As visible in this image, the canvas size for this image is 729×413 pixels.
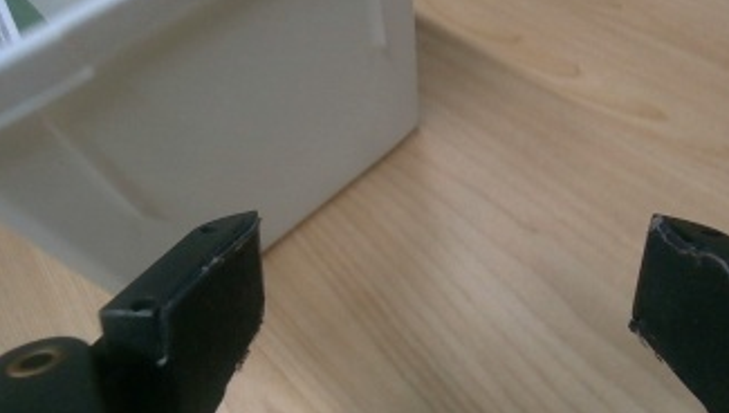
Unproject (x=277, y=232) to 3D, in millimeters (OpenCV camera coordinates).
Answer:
(-37, 11, 216)

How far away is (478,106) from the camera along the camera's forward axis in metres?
0.255

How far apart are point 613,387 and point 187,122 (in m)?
0.170

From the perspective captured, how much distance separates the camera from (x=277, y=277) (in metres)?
0.216

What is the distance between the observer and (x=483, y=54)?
277 mm

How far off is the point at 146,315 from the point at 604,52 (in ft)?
0.899

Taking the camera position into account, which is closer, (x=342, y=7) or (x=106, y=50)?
(x=106, y=50)

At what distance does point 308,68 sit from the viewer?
17.4 cm

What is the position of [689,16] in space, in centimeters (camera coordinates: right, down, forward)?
(18.7, -10.9, 26.8)

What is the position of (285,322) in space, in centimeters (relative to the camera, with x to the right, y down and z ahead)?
(-3.2, 4.8, 20.3)

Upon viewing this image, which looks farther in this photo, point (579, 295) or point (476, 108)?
point (476, 108)

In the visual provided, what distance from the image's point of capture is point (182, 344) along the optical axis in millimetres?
70

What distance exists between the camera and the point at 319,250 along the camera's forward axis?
221 millimetres

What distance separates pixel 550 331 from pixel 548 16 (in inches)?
7.76

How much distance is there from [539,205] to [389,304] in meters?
0.081

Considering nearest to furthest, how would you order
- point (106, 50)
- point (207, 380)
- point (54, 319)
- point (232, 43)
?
point (207, 380) < point (106, 50) < point (232, 43) < point (54, 319)

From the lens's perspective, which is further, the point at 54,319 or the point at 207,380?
the point at 54,319

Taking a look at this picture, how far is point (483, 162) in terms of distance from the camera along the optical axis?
0.765 feet

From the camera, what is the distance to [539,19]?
0.941 feet

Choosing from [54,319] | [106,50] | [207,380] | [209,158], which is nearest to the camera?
[207,380]

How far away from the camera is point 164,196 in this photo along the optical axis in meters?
0.165

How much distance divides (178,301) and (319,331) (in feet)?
0.443

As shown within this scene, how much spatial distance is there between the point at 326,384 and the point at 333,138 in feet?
0.323
